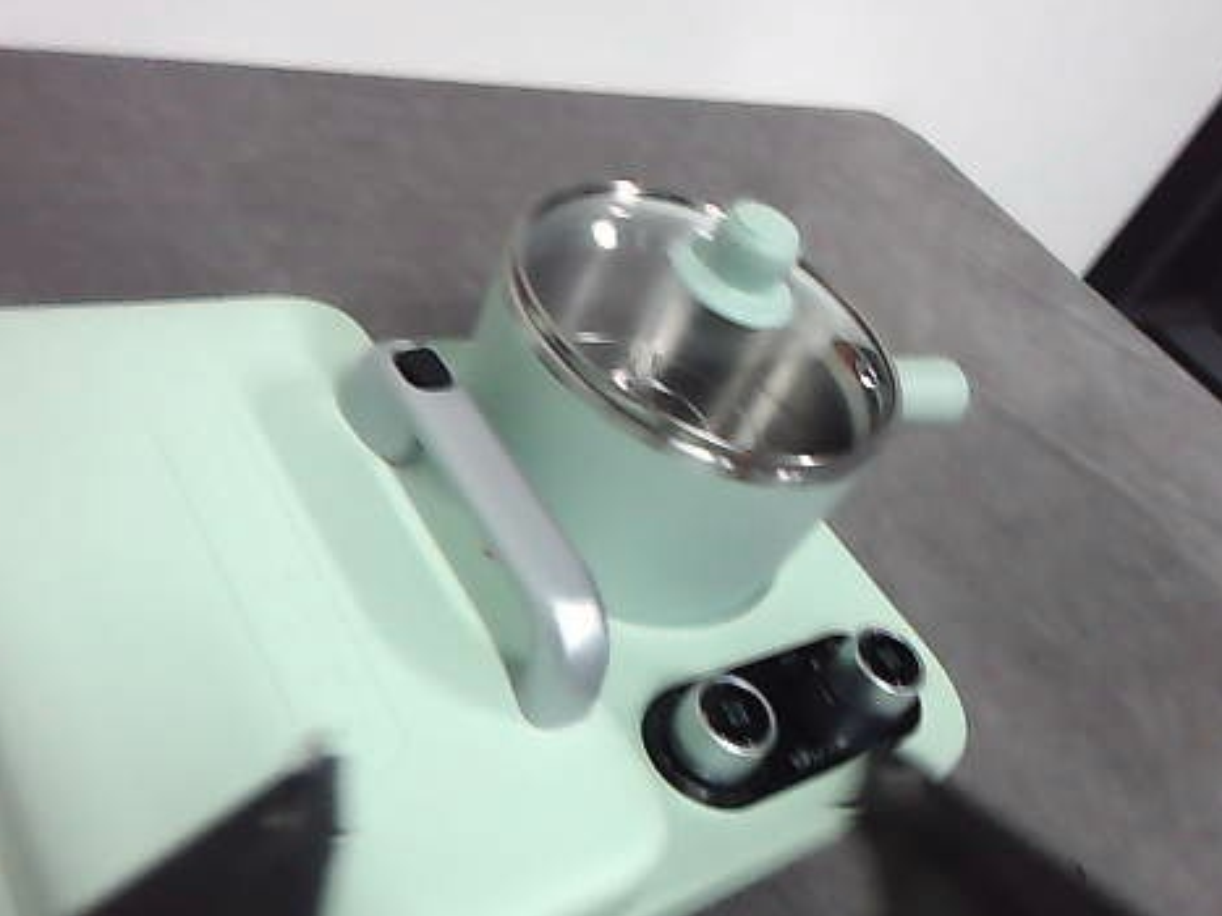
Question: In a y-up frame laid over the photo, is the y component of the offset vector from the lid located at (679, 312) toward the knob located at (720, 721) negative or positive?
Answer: Negative.

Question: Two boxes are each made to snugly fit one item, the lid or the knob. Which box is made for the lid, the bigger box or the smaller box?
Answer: The bigger box.

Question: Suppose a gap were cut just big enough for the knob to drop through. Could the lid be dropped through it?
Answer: No.

